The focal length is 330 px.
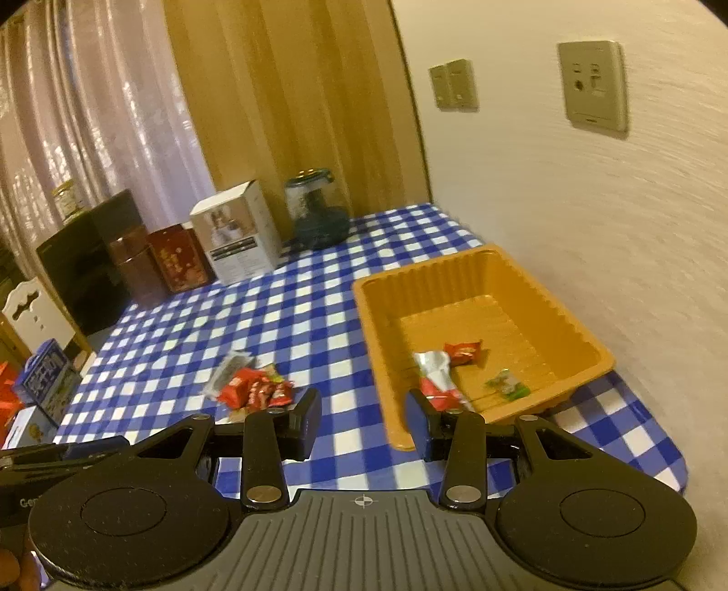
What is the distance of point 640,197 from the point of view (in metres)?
0.211

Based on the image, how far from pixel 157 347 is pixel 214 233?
26.0 cm

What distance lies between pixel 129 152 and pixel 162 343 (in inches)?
53.65

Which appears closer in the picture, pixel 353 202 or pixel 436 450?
pixel 436 450

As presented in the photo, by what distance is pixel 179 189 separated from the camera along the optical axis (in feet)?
4.753

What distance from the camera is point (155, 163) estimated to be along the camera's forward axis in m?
1.337

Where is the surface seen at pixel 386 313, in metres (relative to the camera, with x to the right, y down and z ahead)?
(0.033, -0.003, 0.471)

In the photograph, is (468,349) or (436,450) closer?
(436,450)

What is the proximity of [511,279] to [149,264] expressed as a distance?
0.758 metres

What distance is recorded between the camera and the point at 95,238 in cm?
77.0

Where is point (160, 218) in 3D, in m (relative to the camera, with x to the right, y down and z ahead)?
(-1.054, -0.503, 1.499)

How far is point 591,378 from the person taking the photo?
0.780ft

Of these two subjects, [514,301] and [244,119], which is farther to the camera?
[244,119]

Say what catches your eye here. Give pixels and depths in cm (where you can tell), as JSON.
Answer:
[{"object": "green sweet", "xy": [508, 384], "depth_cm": 32.1}, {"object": "red packet", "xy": [462, 353], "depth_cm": 37.0}, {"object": "silver-and-red packet", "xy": [437, 378]}]

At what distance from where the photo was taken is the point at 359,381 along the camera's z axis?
1.313 feet

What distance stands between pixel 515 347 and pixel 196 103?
2.614ft

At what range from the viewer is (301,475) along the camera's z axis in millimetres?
309

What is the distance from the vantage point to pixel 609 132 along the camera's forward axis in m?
0.217
